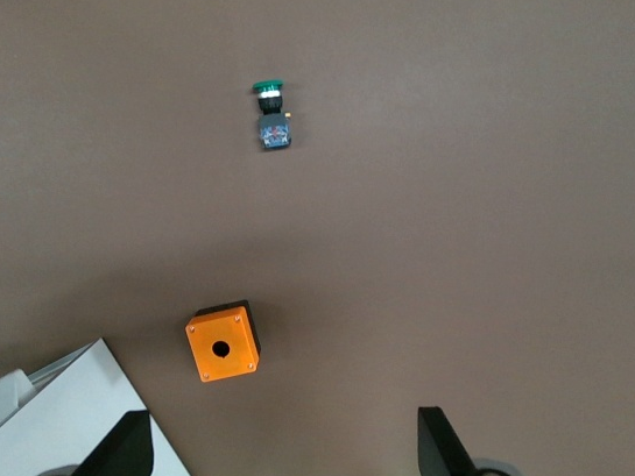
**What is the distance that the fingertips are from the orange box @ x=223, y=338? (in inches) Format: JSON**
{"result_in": 16.0}

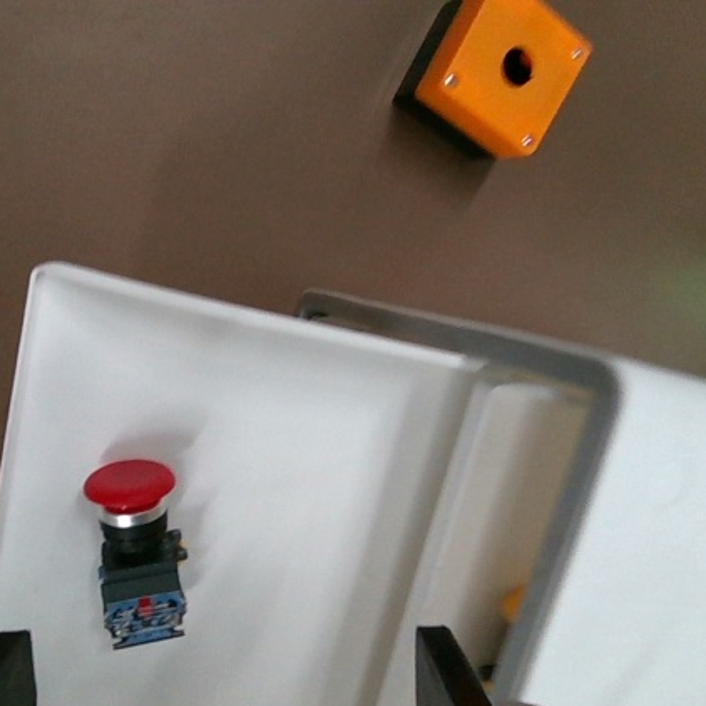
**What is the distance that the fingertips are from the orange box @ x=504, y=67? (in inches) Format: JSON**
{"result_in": 14.7}

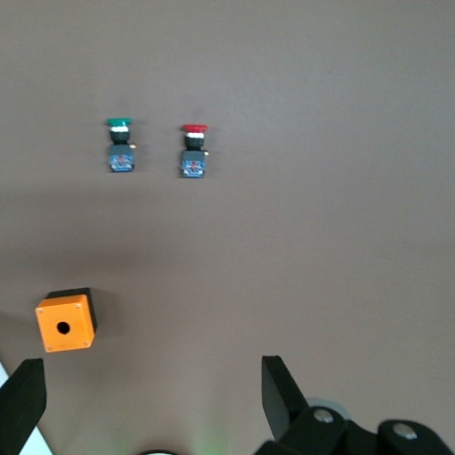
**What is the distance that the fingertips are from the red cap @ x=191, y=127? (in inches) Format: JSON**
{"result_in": 17.0}

